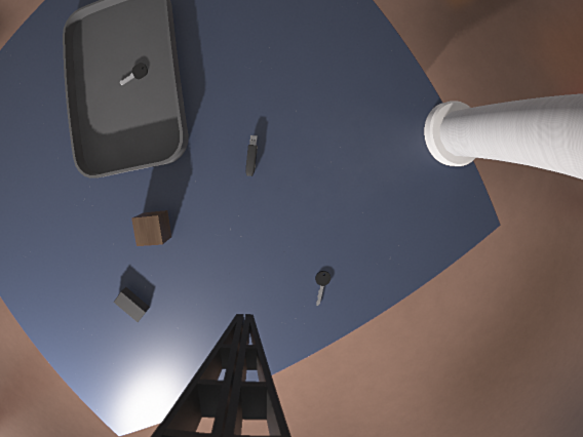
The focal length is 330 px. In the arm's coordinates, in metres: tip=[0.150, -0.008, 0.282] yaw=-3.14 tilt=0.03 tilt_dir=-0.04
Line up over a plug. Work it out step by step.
Plug: at (251, 156)
Going straight down, the gripper lands at: (266, 206)
Gap right in the image: about -0.019 m
Gap up in the image: about 0.065 m
Image right, in the arm's axes = (cos(yaw), sin(yaw)) = (cos(-3.14), sin(-3.14)) = (-1.000, -0.002)
Image up, in the arm's axes = (-sin(yaw), cos(yaw)) = (0.002, -1.000)
Move = gap right * image right + gap up * image up = -0.019 * (-1.000, -0.002) + 0.065 * (0.002, -1.000) = (0.019, -0.065) m
New position = tip + move = (0.150, -0.008) + (0.019, -0.065) = (0.169, -0.073) m
Distance to move = sqrt(0.019^2 + (-0.065)^2) = 0.068 m
Lined up to begin with (within 0.02 m)? 0.068 >= 0.02, so no
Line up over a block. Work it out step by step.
Block: at (131, 304)
Going straight down, the gripper lands at: (266, 206)
Gap right in the image: about -0.198 m
Gap up in the image: about -0.144 m
Image right, in the arm's axes = (cos(yaw), sin(yaw)) = (cos(-3.14), sin(-3.14)) = (-1.000, -0.002)
Image up, in the arm's axes = (-sin(yaw), cos(yaw)) = (0.002, -1.000)
Move = gap right * image right + gap up * image up = -0.198 * (-1.000, -0.002) + (-0.144) * (0.002, -1.000) = (0.198, 0.144) m
New position = tip + move = (0.150, -0.008) + (0.198, 0.144) = (0.348, 0.136) m
Distance to move = sqrt(0.198^2 + 0.144^2) = 0.245 m
Lined up to begin with (within 0.02 m)? 0.245 >= 0.02, so no
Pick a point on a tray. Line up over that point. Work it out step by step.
Tray: at (134, 106)
Going straight down, the gripper lands at: (266, 206)
Gap right in the image: about -0.180 m
Gap up in the image: about 0.138 m
Image right, in the arm's axes = (cos(yaw), sin(yaw)) = (cos(-3.14), sin(-3.14)) = (-1.000, -0.002)
Image up, in the arm's axes = (-sin(yaw), cos(yaw)) = (0.002, -1.000)
Move = gap right * image right + gap up * image up = -0.180 * (-1.000, -0.002) + 0.138 * (0.002, -1.000) = (0.180, -0.138) m
New position = tip + move = (0.150, -0.008) + (0.180, -0.138) = (0.330, -0.146) m
Distance to move = sqrt(0.180^2 + (-0.138)^2) = 0.227 m
Lined up to begin with (within 0.02 m)? 0.227 >= 0.02, so no
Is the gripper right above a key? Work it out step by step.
Key: at (321, 282)
Going straight down, the gripper lands at: (266, 206)
Gap right in the image: about 0.076 m
Gap up in the image: about -0.105 m
Image right, in the arm's axes = (cos(yaw), sin(yaw)) = (cos(-3.14), sin(-3.14)) = (-1.000, -0.002)
Image up, in the arm's axes = (-sin(yaw), cos(yaw)) = (0.002, -1.000)
Move = gap right * image right + gap up * image up = 0.076 * (-1.000, -0.002) + (-0.105) * (0.002, -1.000) = (-0.076, 0.105) m
New position = tip + move = (0.150, -0.008) + (-0.076, 0.105) = (0.074, 0.097) m
Distance to move = sqrt((-0.076)^2 + 0.105^2) = 0.130 m
Lined up (within 0.02 m)? 0.130 >= 0.02, so no
